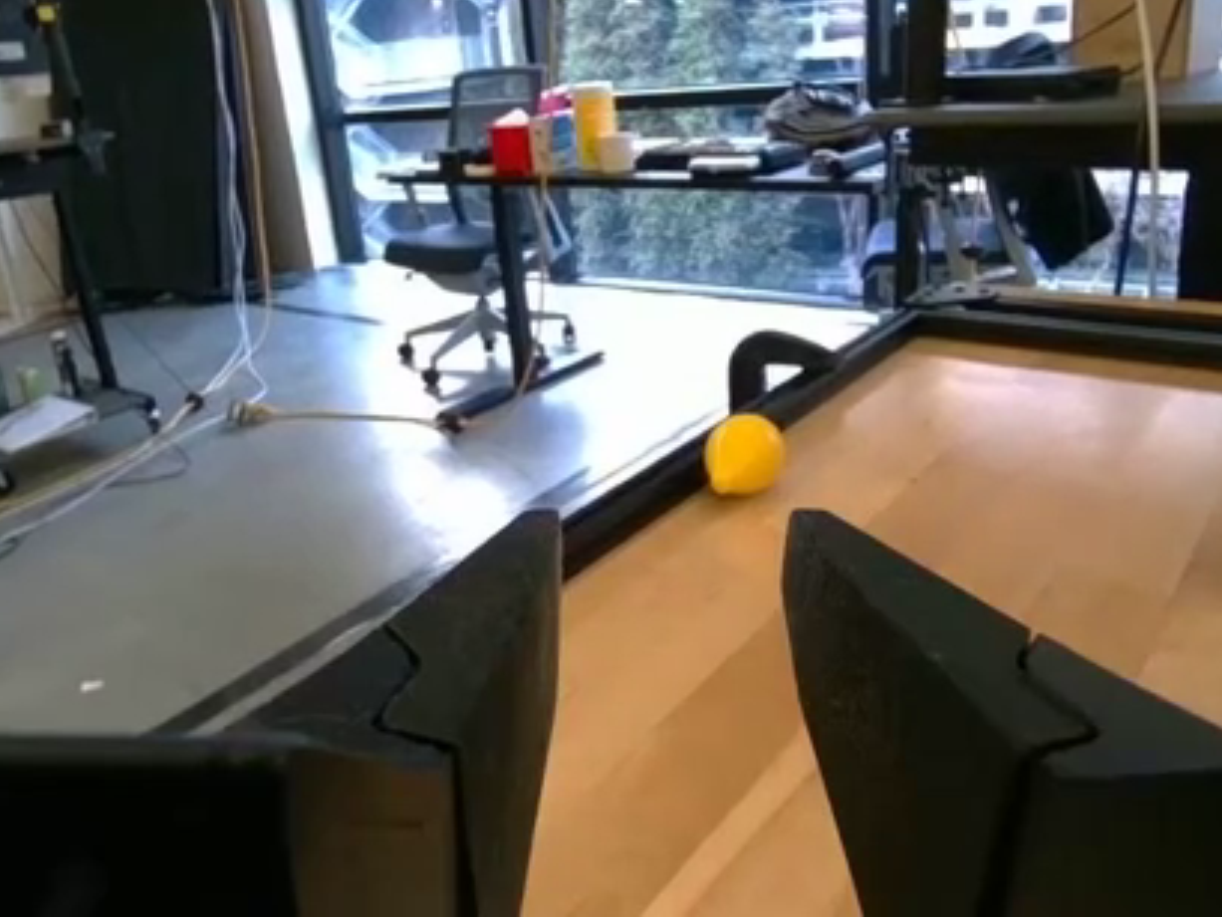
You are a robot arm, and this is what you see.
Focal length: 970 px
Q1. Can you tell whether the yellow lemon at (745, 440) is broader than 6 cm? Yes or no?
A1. no

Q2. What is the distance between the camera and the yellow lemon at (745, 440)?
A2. Depth: 524 mm.

